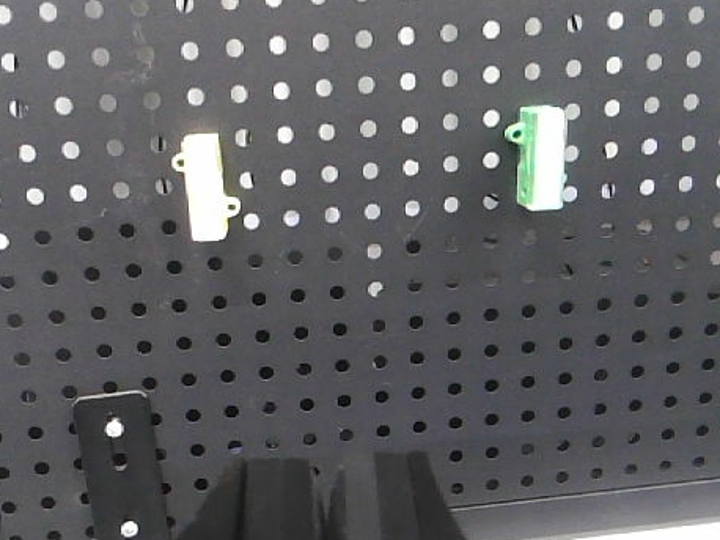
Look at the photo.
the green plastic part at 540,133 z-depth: 0.284 metres.
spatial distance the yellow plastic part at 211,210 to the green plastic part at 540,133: 0.123 metres.
